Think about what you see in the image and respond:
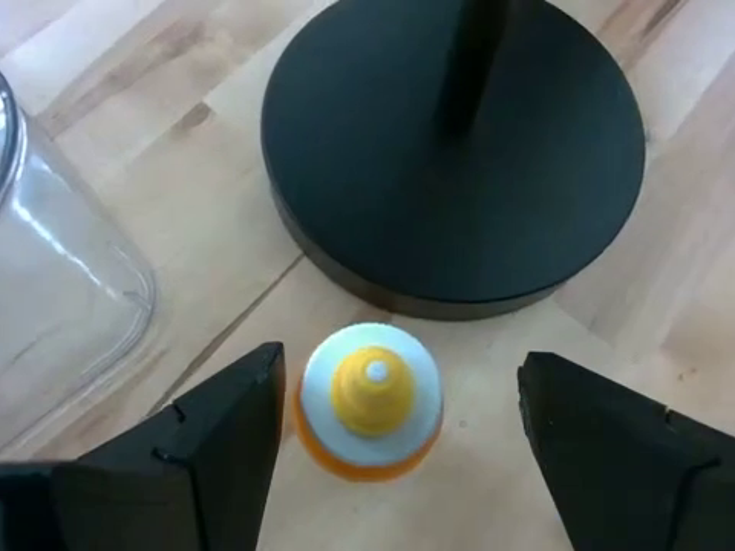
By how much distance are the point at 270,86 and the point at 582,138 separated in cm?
12.4

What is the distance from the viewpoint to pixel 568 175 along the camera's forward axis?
0.616 ft

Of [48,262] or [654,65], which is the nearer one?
[48,262]

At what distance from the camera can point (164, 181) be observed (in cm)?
21.1

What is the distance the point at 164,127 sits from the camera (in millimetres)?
221

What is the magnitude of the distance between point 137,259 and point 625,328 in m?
0.197

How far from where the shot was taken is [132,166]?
0.700ft

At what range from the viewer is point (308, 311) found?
0.637 ft

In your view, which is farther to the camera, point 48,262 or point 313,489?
point 48,262

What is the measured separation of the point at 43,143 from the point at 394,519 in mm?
213

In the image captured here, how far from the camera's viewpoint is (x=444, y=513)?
0.171 m

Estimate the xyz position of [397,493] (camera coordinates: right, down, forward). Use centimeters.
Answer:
(1.1, 7.7, 17.3)

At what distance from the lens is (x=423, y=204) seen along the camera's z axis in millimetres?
181

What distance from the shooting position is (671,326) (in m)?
0.197

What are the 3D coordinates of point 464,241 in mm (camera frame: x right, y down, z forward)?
(35, -12, 178)

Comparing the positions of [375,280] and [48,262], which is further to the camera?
[48,262]

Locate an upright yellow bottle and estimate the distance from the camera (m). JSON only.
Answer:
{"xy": [369, 400], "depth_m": 0.084}

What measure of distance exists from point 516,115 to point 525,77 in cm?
1.9
